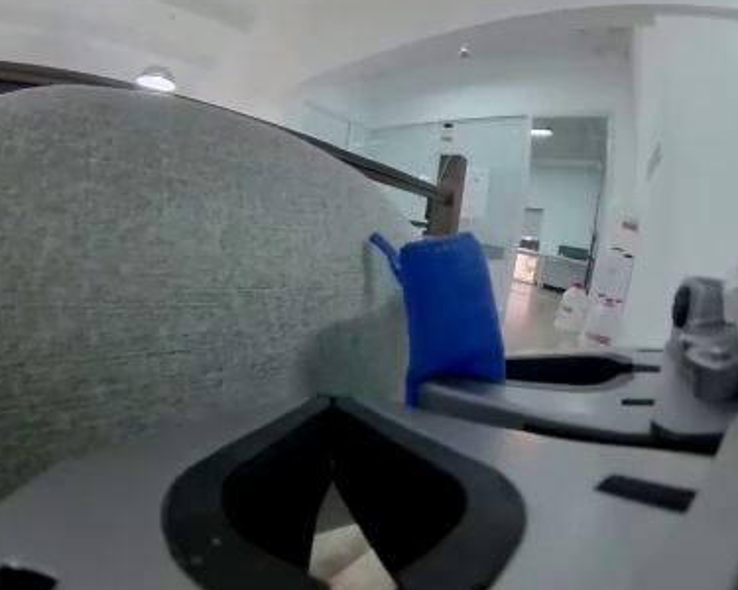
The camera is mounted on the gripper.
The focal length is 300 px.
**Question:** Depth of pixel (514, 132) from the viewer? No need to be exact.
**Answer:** 311 centimetres

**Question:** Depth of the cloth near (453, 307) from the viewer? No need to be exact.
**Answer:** 13 centimetres

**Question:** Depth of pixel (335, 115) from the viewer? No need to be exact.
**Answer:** 380 centimetres

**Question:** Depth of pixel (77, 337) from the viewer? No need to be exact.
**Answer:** 7 centimetres

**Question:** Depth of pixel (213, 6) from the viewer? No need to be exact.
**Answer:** 243 centimetres

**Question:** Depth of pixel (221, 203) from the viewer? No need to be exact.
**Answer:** 11 centimetres

